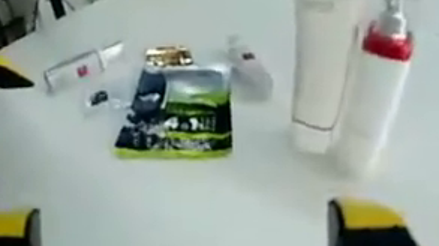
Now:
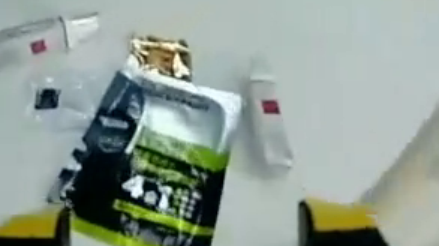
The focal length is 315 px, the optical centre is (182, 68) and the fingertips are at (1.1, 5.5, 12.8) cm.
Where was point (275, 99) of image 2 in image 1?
[250, 52]
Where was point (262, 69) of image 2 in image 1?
[238, 41]
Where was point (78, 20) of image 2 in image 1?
[107, 49]
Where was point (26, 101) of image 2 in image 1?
[84, 102]
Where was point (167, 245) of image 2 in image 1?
[200, 149]
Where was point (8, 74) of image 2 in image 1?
[64, 94]
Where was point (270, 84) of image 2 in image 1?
[245, 46]
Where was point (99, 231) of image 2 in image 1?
[152, 153]
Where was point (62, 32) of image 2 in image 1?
[97, 58]
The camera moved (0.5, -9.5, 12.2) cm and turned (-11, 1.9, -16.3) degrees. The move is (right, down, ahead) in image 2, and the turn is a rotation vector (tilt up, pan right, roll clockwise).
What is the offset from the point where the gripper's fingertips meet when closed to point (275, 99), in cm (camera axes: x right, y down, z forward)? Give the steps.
In image 1: (250, 52)
Lens distortion: small
Without the rotation = (250, 52) rotated by (11, -1.9, 16.3) degrees = (251, 10)
Parallax in y = 10 - 99 = -89 px
Pixels from centre = 10 - 68 = -58 px
Depth = (focal length * move down - pixels from centre * move ahead) / parallax = (315 * (-9.5) - (-58) * 12.2) / (-89) = (-2992.5 - (-707.6)) / (-89) = -2284.9 / (-89) = 25.7 cm
Right of the camera ~ 7.8 cm
Down from the camera ~ 2.6 cm
From the fingertips = (right, down, depth) - fingertips = (7.8, 2.6, 25.7) - (1.1, 5.5, 12.8) = (6.7, -2.9, 12.9) cm
Would closing now pinch that exact spot? no
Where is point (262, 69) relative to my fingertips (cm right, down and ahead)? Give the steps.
In image 1: (238, 41)
Lens distortion: small
Without the rotation = (238, 41) rotated by (11, -1.9, 16.3) degrees = (243, -4)
Parallax in y = -4 - 69 = -73 px
Pixels from centre = -4 - 68 = -72 px
Depth = (focal length * move down - pixels from centre * move ahead) / parallax = (315 * (-9.5) - (-72) * 12.2) / (-73) = (-2992.5 - (-878.4)) / (-73) = -2114.1 / (-73) = 29.0 cm
Right of the camera ~ 7.5 cm
Down from the camera ~ 0.1 cm
From the fingertips = (right, down, depth) - fingertips = (7.5, 0.1, 29.0) - (1.1, 5.5, 12.8) = (6.4, -5.4, 16.2) cm
Would closing now pinch that exact spot? no
